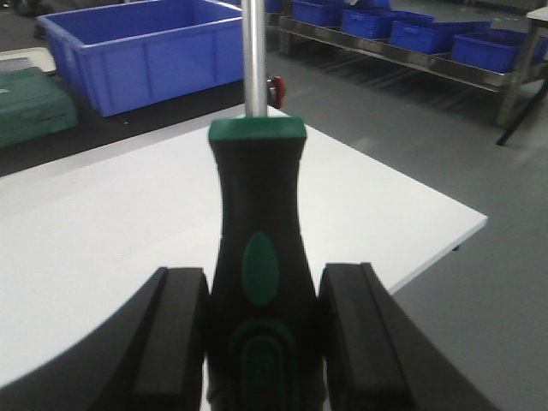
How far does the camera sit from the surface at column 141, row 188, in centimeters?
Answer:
83.3 cm.
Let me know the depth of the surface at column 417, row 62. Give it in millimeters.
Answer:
2797 mm.
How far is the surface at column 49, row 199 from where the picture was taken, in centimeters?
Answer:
80.2 cm.
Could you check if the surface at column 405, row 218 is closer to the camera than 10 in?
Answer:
Nope.
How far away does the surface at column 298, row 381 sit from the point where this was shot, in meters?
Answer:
0.098 m.
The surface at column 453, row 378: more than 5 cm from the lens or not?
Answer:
Yep.
